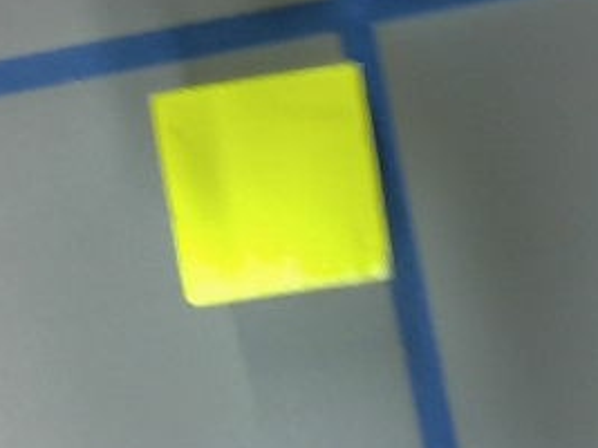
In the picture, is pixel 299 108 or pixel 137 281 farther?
pixel 137 281

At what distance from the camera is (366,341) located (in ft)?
0.993

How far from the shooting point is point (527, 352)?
0.984ft

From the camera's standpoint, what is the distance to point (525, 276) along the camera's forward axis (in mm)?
297

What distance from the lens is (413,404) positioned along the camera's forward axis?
0.999 ft

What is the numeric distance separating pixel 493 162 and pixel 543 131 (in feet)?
0.054

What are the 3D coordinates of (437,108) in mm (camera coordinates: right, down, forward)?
(39, -33, 291)

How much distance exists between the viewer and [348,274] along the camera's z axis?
0.818 feet

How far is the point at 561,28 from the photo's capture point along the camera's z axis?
0.934ft

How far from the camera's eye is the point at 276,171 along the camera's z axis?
246mm

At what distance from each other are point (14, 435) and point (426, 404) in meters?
0.119

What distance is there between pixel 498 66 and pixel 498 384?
0.092 metres

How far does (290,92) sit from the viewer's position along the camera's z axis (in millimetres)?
243

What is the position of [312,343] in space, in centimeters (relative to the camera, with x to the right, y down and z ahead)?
(0.4, 3.4, 30.4)

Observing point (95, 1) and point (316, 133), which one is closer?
point (316, 133)

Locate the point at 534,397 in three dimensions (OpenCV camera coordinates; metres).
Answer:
(0.068, 0.050, 0.302)

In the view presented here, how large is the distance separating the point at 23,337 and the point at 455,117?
0.139 meters

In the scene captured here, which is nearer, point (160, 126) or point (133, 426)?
point (160, 126)

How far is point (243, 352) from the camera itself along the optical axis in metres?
0.306

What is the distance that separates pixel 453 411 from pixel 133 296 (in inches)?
3.85

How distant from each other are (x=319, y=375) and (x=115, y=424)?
0.060 metres
